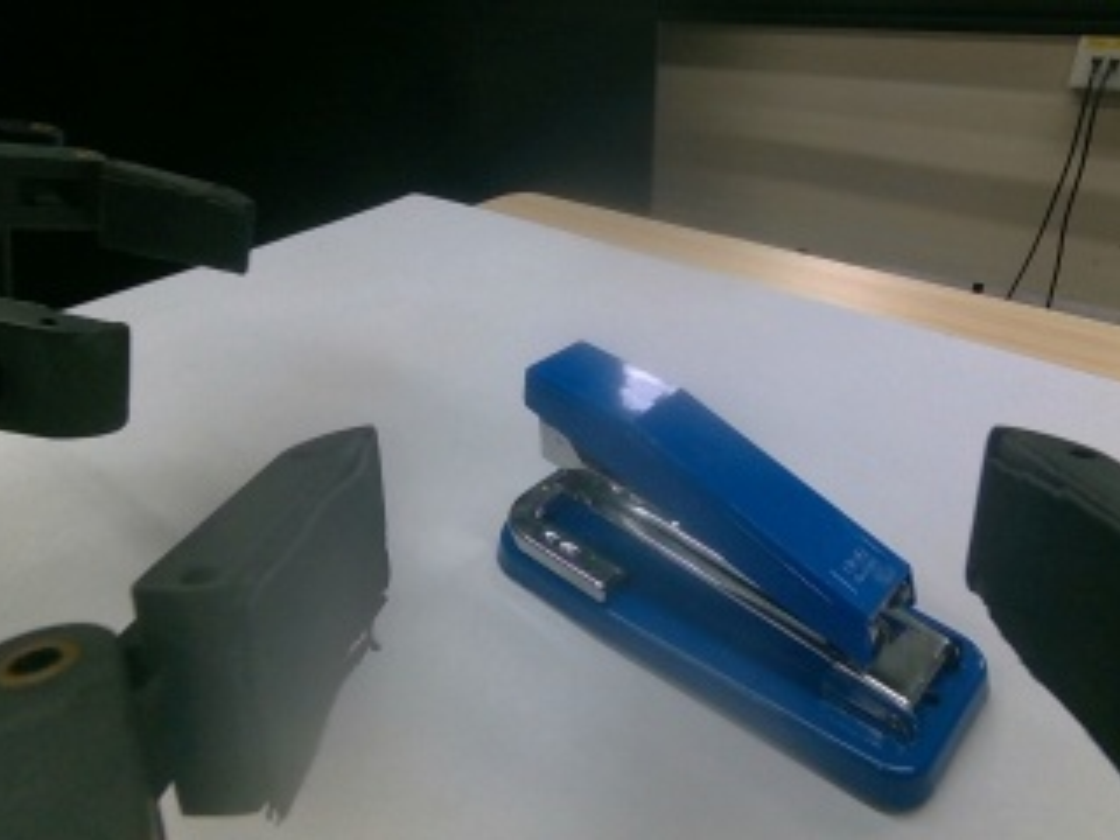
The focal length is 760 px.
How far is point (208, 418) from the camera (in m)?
0.314
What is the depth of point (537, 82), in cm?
106.0
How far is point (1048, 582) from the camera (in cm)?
7.8
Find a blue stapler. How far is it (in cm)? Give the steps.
Pixel: (673, 537)
Endpoints: (543, 448), (965, 730)
Size in the image = sqrt((965 - 543)^2 + (730 - 448)^2) = 508 px
True size ≈ 12.9 cm
Depth = focal length * true size / size in the image = 760 * 12.9 / 508 = 19.3 cm
